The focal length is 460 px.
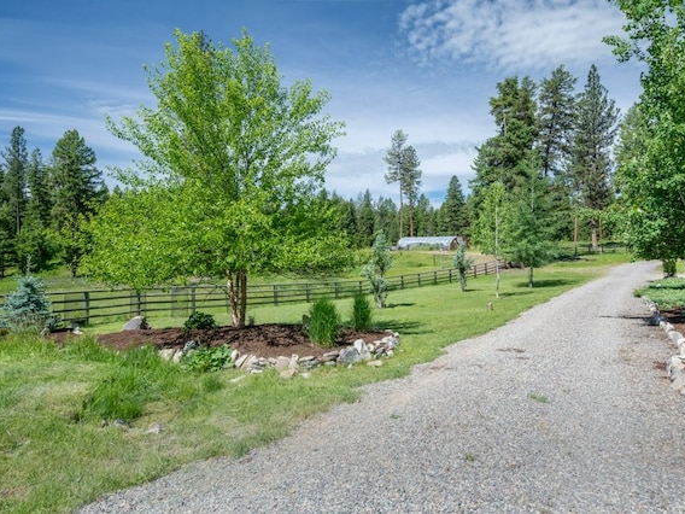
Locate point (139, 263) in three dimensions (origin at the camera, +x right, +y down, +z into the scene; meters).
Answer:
(-4.22, 0.14, 9.53)

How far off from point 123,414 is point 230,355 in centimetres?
308

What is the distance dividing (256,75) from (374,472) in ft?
31.9

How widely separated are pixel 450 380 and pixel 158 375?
5.25m

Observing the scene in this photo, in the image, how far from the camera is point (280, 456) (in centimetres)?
514

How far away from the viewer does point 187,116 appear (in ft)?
34.4

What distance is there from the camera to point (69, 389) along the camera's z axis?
23.8 ft

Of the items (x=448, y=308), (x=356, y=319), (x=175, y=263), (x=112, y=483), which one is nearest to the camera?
(x=112, y=483)

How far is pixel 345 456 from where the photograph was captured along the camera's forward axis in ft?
16.6

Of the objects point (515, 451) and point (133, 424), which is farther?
point (133, 424)

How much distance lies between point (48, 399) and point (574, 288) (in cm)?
2501

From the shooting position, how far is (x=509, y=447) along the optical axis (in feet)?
16.9

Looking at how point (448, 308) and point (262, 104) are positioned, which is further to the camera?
point (448, 308)

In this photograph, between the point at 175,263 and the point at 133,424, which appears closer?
the point at 133,424

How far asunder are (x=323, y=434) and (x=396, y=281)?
86.0 feet

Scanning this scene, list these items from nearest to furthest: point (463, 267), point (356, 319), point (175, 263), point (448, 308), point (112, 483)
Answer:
1. point (112, 483)
2. point (175, 263)
3. point (356, 319)
4. point (448, 308)
5. point (463, 267)

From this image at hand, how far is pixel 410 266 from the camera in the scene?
5146 centimetres

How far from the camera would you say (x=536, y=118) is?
46050mm

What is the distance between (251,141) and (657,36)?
1045 cm

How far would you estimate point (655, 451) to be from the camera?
500 cm

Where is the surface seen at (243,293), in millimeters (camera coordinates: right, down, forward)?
(-2551, 943, 11775)

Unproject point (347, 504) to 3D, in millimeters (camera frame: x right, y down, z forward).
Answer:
(48, 2170, 4024)

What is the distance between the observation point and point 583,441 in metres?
5.32
